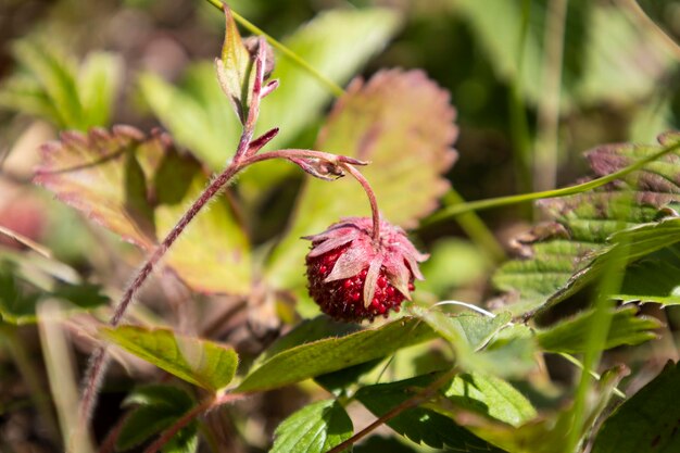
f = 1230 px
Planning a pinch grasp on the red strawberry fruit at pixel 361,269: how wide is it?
1.3 cm
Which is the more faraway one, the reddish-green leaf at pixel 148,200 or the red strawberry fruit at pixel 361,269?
The reddish-green leaf
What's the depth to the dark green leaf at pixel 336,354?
13.0 cm
